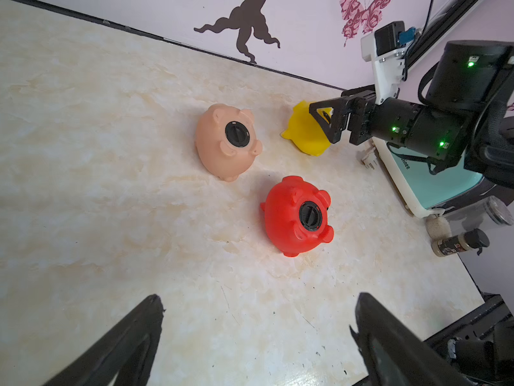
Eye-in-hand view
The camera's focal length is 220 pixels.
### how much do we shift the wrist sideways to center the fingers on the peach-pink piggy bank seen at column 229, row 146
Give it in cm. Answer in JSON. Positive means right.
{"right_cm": -4.1}

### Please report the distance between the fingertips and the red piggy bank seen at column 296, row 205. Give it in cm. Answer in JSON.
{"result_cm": 23.4}

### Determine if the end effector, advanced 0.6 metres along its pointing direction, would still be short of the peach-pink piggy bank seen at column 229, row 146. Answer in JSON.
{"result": false}

